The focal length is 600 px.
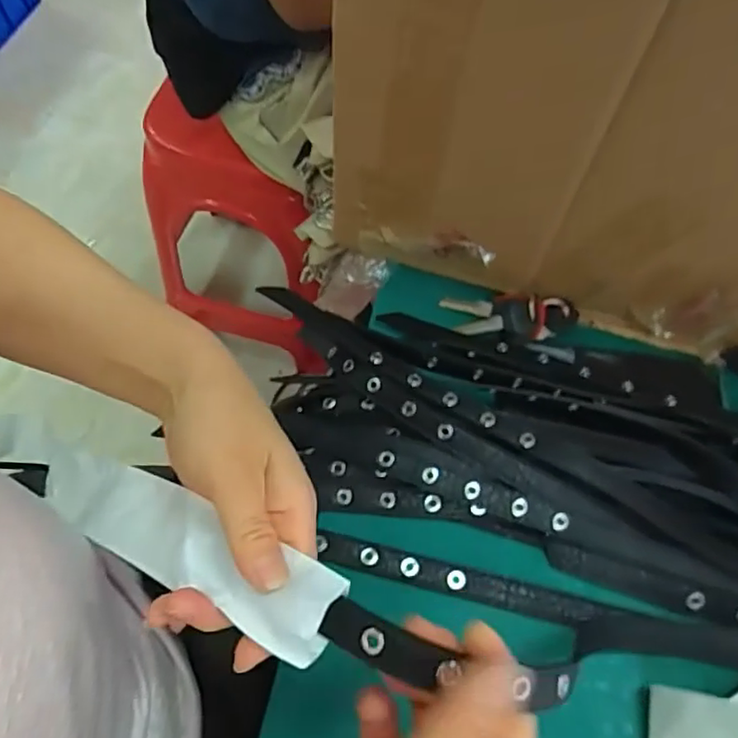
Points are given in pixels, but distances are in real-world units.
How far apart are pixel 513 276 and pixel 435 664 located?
31.2 cm

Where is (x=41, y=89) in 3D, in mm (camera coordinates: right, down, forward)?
(-860, -734, 1575)

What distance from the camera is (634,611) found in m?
0.384

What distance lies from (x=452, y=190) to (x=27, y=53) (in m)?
1.640

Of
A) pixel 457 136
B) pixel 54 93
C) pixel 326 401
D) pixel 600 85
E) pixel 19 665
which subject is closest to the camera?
pixel 19 665

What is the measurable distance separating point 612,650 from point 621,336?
234mm

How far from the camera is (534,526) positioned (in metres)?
0.392

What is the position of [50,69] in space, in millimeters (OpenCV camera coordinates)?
(-833, -783, 1570)

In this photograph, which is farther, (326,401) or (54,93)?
(54,93)

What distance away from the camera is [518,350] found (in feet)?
1.454

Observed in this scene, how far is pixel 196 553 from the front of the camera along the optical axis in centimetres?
28.5

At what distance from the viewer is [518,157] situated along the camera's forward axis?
38.5 centimetres

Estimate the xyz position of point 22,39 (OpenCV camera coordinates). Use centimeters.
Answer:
(-89.9, -85.6, 155.6)

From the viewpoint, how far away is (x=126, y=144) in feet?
5.301

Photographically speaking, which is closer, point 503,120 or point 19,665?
point 19,665

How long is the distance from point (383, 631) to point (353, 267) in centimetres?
32.5

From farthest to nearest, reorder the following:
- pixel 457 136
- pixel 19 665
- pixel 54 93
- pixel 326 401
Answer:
pixel 54 93 > pixel 326 401 > pixel 457 136 > pixel 19 665

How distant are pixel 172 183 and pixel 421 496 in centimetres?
70.7

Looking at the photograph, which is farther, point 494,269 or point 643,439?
point 494,269

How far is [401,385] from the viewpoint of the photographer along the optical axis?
41.8 centimetres

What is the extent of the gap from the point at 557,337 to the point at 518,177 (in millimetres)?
137

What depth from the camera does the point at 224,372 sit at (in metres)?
0.296

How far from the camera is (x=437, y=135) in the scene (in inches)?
15.24
